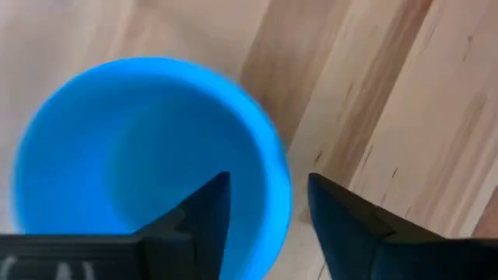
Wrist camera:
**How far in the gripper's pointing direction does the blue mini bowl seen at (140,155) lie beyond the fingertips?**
approximately 4.5 centimetres

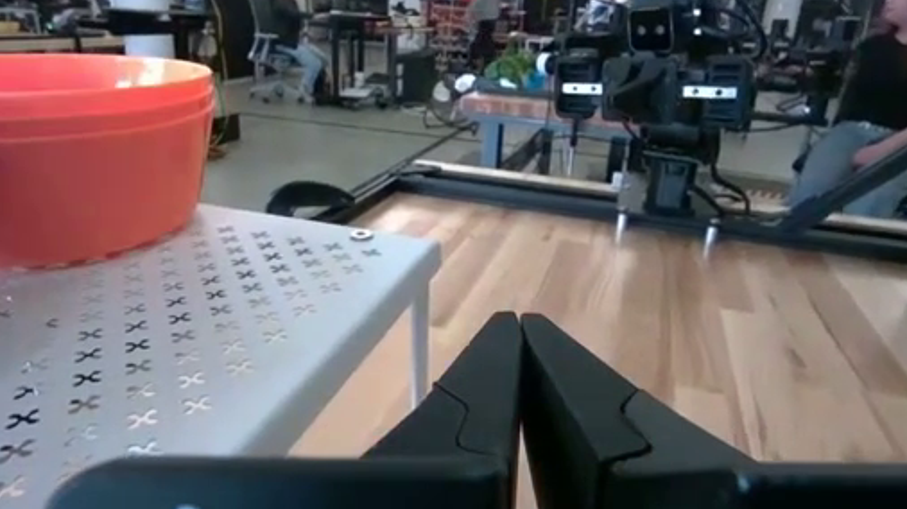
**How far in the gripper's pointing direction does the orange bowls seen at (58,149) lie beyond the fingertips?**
approximately 8.5 centimetres

